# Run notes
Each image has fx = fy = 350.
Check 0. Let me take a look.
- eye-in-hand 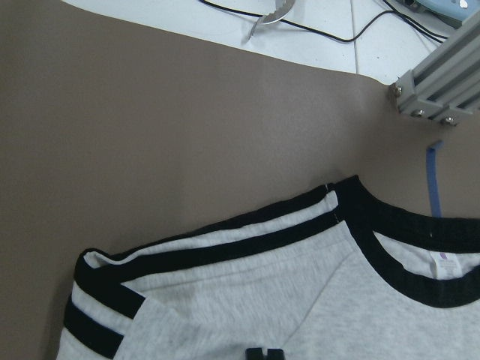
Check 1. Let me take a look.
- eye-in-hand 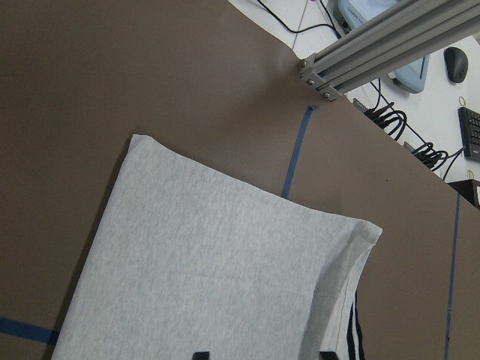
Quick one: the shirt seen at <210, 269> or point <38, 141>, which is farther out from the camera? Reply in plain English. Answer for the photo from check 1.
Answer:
The shirt seen at <210, 269> is the farther one.
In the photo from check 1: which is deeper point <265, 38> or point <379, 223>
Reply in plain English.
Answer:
Point <379, 223> is the farther one.
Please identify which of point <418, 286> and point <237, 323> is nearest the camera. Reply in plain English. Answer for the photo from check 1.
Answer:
Point <237, 323> is the nearer one.
